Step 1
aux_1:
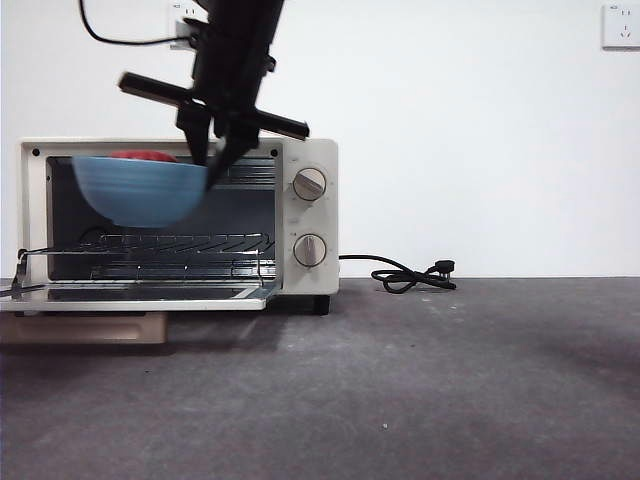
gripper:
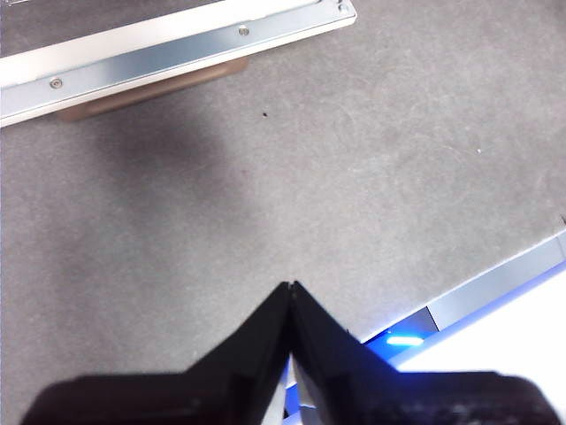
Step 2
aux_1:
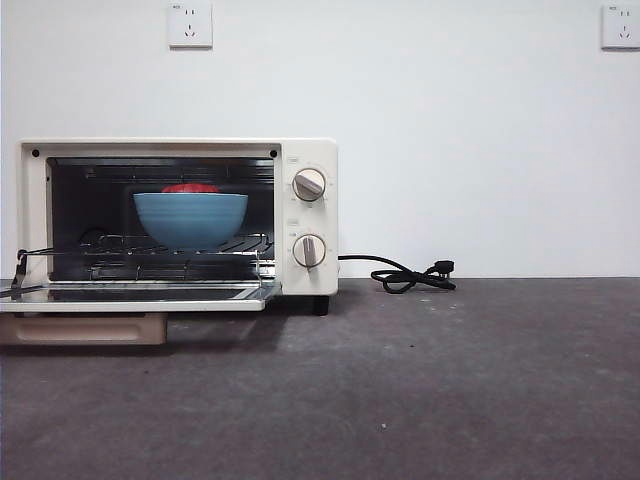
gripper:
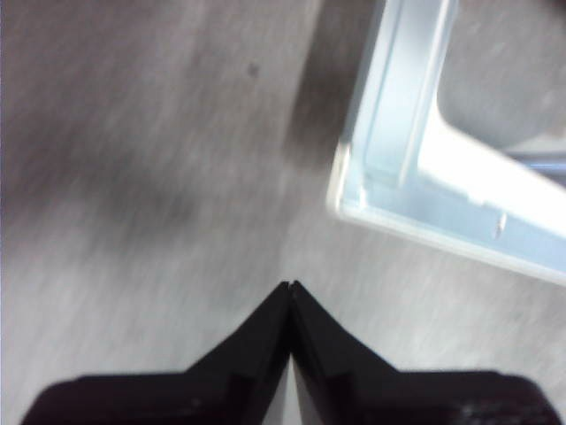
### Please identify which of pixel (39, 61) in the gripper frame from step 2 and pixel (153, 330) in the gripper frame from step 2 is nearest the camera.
pixel (39, 61) in the gripper frame from step 2

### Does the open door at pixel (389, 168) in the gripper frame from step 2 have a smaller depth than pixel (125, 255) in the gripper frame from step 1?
yes

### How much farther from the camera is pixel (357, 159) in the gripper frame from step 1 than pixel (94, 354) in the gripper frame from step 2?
18.2 cm

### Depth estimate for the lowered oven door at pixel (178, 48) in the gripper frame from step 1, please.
about 26.2 cm

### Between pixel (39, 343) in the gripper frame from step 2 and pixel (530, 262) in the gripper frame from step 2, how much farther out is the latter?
about 5.4 cm

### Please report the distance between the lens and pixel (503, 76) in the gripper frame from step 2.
about 23.2 cm

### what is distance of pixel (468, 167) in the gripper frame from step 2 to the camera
about 15.6 cm

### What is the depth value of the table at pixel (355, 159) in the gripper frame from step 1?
about 32.2 cm

